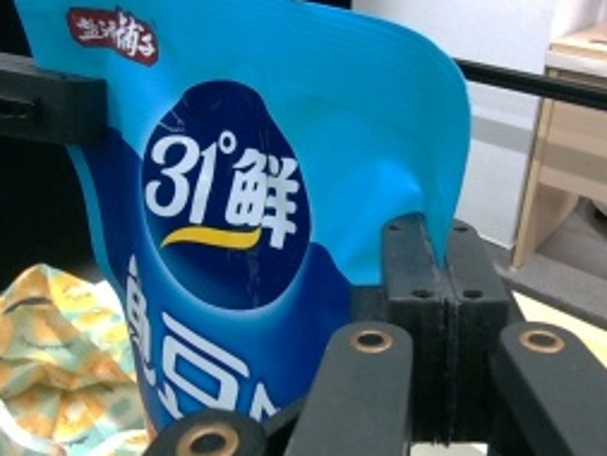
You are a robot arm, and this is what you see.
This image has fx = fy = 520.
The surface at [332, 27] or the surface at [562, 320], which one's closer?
surface at [332, 27]
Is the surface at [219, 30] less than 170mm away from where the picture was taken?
Yep
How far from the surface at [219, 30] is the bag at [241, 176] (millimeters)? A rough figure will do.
41
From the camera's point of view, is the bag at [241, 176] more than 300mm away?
Nope
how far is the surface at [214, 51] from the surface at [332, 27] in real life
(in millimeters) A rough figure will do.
48
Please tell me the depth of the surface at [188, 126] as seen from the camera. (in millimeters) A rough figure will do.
166
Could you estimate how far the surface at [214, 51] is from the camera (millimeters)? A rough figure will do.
143
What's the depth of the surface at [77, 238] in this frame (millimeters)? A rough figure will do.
1593
